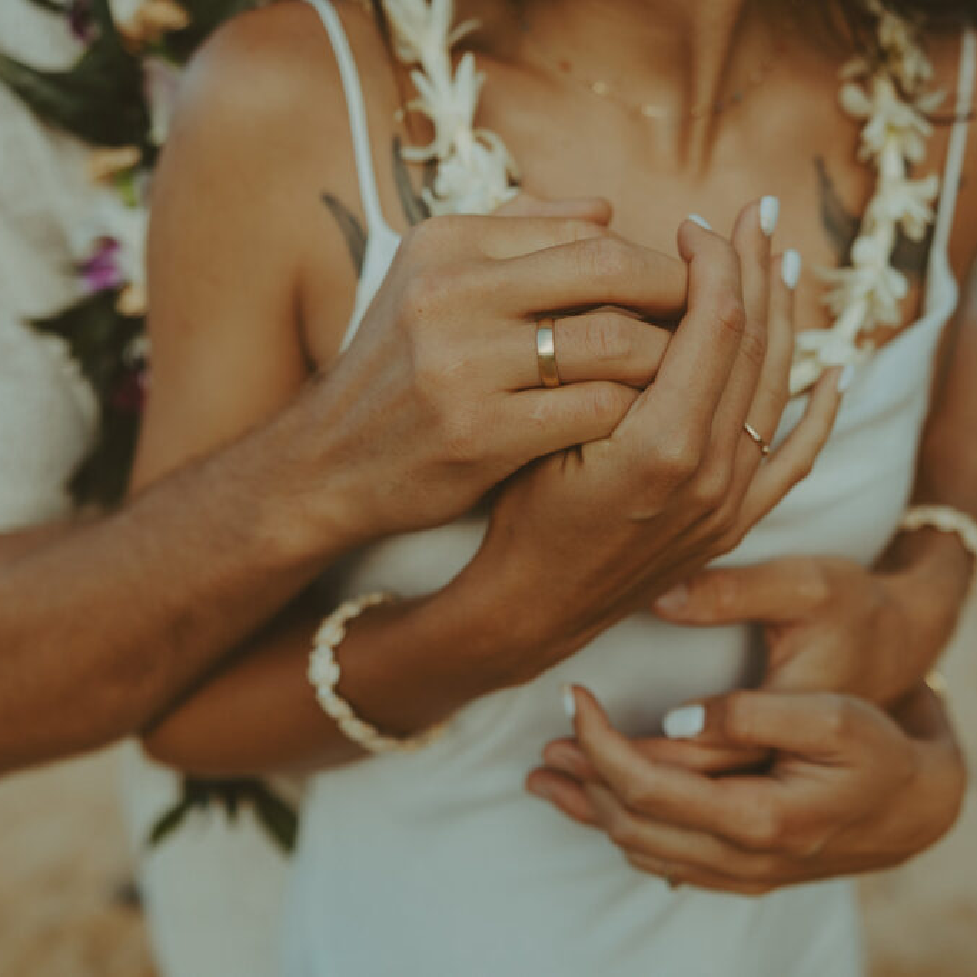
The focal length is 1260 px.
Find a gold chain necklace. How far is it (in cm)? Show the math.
Location: (663, 110)
Edges: (545, 60), (757, 86)
Span in the image = sqrt((757 - 545)**2 + (86 - 60)**2) = 214 px
Physical span ~ 8.5 cm
Depth = focal length * physical span / span in the image = 1260 * 8.5 / 214 = 50.0 cm
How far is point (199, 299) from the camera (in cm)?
43.5
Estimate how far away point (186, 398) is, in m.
0.445
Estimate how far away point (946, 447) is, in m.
0.657
